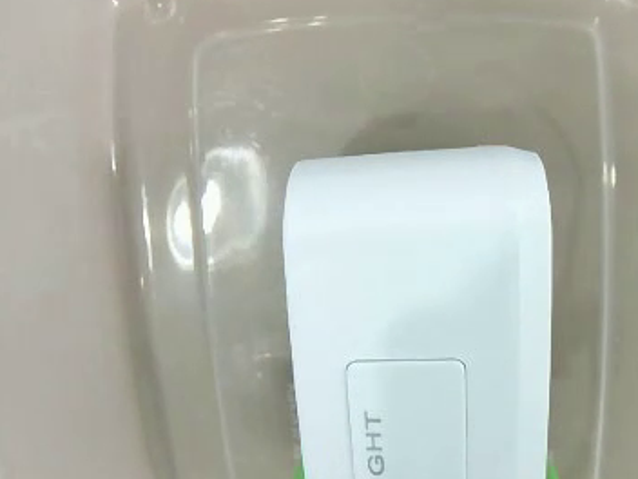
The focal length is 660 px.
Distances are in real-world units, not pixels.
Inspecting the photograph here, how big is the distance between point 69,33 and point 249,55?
5.7 cm

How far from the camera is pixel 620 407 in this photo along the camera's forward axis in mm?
181

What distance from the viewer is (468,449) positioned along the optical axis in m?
0.105

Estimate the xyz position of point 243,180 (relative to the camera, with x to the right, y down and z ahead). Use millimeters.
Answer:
(-21, -17, 186)

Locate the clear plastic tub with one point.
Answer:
(2, 401)

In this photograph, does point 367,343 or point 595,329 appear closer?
point 367,343

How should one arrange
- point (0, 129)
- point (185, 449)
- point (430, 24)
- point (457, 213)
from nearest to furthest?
point (457, 213), point (0, 129), point (430, 24), point (185, 449)

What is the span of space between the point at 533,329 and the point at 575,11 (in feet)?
0.347

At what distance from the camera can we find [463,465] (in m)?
0.105

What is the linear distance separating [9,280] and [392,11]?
0.120 metres

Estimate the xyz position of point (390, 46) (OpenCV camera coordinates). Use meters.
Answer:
(0.018, -0.052, 0.173)

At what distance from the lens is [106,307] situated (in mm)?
196

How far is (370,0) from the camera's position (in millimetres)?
172

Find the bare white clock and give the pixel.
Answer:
[417,458]

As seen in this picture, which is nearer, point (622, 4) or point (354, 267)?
point (354, 267)

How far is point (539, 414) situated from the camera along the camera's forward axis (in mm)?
103

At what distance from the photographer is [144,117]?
18.5cm

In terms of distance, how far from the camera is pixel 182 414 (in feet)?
0.666

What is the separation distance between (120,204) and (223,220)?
32 mm
